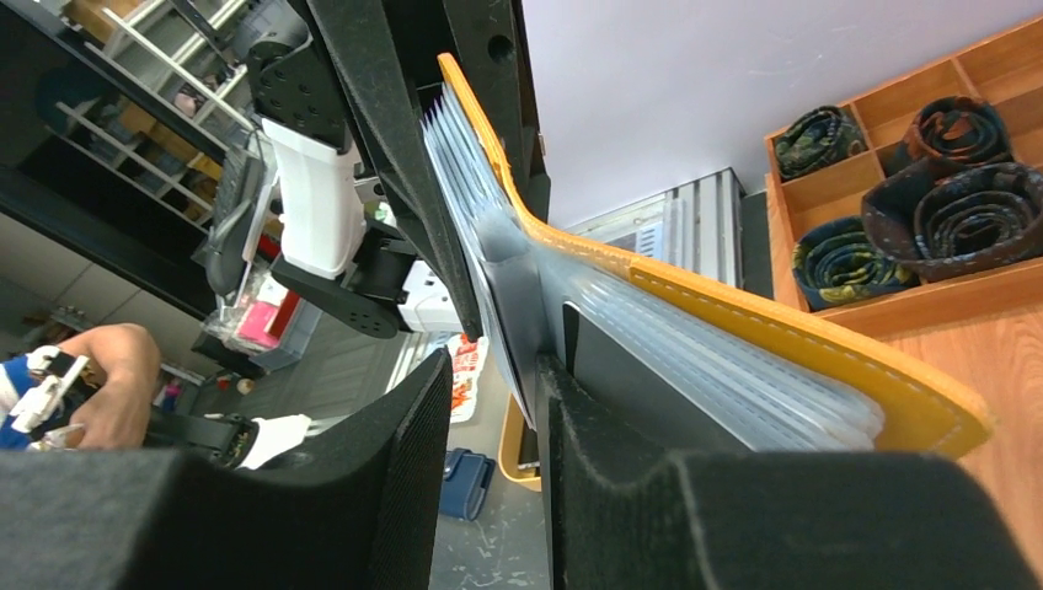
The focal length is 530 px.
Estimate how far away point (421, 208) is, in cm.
16.0
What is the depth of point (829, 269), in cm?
46.3
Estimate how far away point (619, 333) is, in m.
0.101
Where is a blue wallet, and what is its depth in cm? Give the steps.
Pixel: (469, 466)
Edge pixels: (455, 517), (472, 453)
Apparent size = sqrt((472 - 455)**2 + (517 - 453)**2) = 66 px
True size ~ 7.4 cm
Depth = focal length * true size / apparent size = 530 * 7.4 / 66 = 59.4 cm
